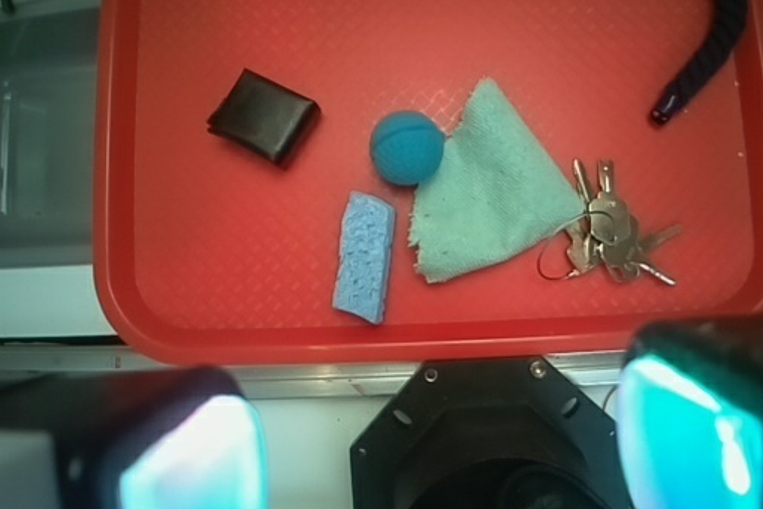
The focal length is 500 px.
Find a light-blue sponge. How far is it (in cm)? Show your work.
Pixel: (362, 255)
Edge pixels: (357, 316), (372, 195)
Apparent size = sqrt((372 - 357)^2 + (316 - 195)^2) = 122 px
Physical size: about 6.6 cm
Depth = focal length * physical size / apparent size = 500 * 6.6 / 122 = 27.0 cm
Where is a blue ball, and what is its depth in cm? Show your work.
Pixel: (406, 145)
Edge pixels: (401, 186), (412, 112)
Apparent size = sqrt((412 - 401)^2 + (186 - 112)^2) = 75 px
Physical size: about 3.9 cm
Depth = focal length * physical size / apparent size = 500 * 3.9 / 75 = 26.0 cm
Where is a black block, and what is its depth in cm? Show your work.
Pixel: (262, 114)
Edge pixels: (224, 97), (302, 137)
Apparent size = sqrt((302 - 224)^2 + (137 - 97)^2) = 88 px
Physical size: about 4.9 cm
Depth = focal length * physical size / apparent size = 500 * 4.9 / 88 = 27.8 cm
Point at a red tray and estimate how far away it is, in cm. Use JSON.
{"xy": [202, 5], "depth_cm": 29.4}
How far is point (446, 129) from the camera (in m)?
0.292
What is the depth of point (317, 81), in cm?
29.3
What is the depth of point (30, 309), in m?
0.281
